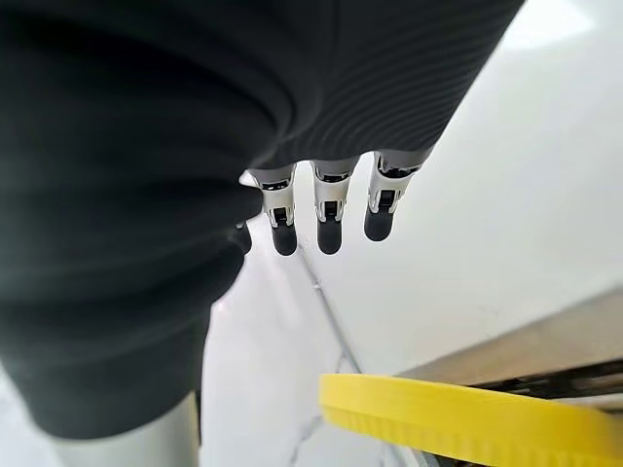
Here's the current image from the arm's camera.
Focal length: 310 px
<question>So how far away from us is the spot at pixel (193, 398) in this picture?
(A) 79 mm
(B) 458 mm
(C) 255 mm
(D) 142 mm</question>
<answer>(A)</answer>
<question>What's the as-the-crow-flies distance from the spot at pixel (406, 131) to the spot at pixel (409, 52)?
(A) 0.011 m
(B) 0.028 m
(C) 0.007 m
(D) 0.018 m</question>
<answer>(B)</answer>
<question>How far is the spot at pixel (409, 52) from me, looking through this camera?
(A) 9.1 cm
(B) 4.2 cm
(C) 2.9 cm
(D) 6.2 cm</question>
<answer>(D)</answer>
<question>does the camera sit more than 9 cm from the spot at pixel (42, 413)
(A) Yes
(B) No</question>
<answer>(B)</answer>
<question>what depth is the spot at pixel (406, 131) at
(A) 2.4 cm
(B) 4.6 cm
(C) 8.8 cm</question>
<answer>(C)</answer>
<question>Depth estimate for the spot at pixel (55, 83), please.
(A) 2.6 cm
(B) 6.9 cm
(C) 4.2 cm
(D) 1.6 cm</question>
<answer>(C)</answer>
